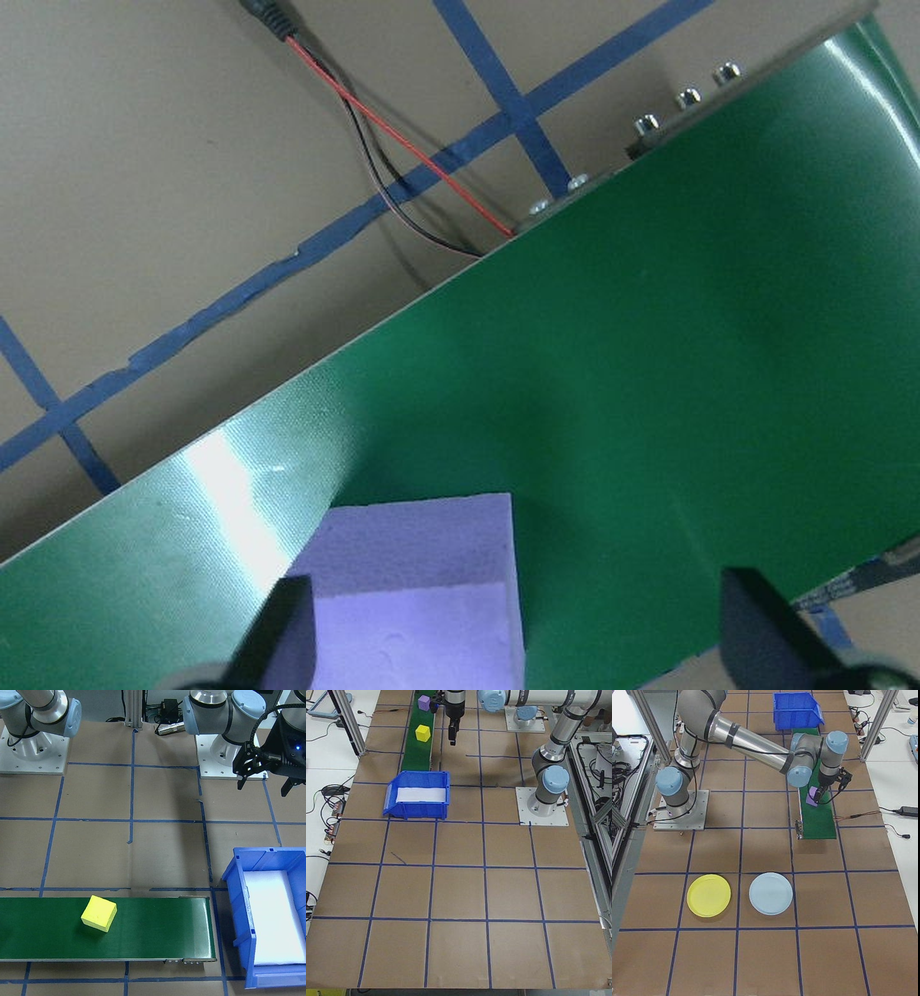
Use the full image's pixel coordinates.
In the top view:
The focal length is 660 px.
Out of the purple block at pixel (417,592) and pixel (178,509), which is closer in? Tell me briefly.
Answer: The nearer one is the purple block at pixel (417,592).
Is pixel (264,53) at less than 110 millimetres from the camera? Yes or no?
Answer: No.
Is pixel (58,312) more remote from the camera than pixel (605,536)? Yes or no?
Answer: Yes.
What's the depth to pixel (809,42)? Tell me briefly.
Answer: The camera is 200 millimetres from pixel (809,42).
